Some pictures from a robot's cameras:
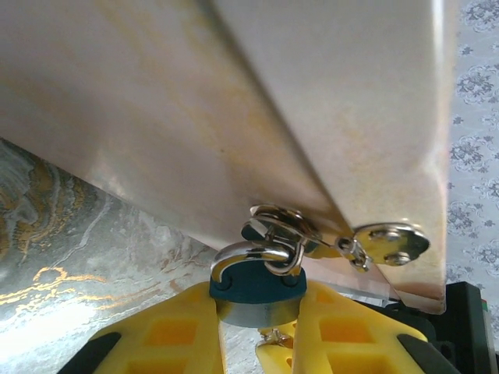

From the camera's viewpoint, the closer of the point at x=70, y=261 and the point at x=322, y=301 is the point at x=322, y=301.
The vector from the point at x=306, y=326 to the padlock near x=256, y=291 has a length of 1.8 centimetres.
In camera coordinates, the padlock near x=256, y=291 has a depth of 8.0 centimetres.
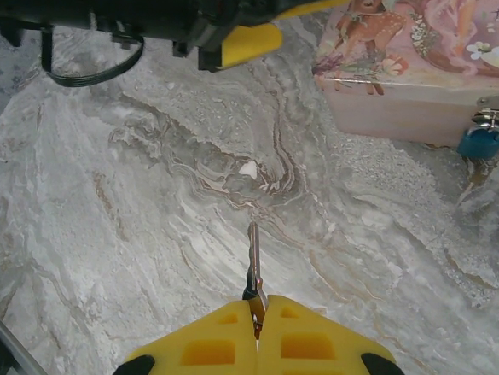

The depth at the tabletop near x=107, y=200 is 41.5 centimetres.
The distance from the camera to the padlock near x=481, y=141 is 22.8 centimetres.
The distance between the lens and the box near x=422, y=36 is 22.2 centimetres.
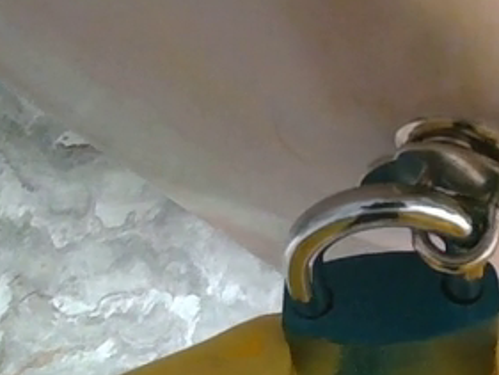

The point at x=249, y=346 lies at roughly 8.5 centimetres from the camera.
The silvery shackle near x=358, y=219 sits 7.4 centimetres from the camera.
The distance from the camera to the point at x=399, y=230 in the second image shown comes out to 26.7 centimetres.
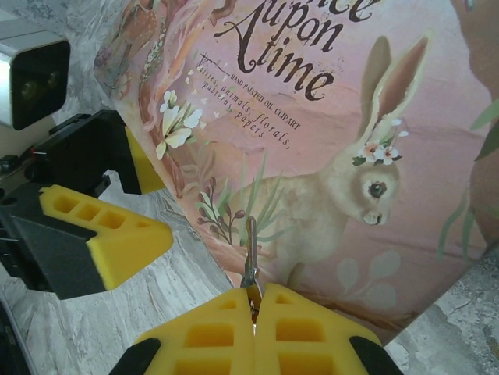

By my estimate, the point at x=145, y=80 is 17.1 centimetres from the camera.
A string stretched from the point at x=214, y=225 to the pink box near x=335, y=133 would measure 5.7 centimetres.
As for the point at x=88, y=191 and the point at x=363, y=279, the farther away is the point at x=88, y=191.
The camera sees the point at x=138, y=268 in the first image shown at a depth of 13.1 centimetres.
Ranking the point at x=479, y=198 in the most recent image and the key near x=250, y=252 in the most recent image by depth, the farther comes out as the key near x=250, y=252 in the most recent image.
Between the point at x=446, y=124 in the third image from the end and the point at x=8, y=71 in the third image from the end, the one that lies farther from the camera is the point at x=8, y=71 in the third image from the end.
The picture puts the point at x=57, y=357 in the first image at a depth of 10.8 centimetres.
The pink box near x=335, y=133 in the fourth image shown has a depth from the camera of 9.4 centimetres.
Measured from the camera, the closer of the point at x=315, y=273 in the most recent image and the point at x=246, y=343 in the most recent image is the point at x=246, y=343 in the most recent image.
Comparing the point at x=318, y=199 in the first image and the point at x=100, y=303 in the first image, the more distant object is the point at x=100, y=303 in the first image.
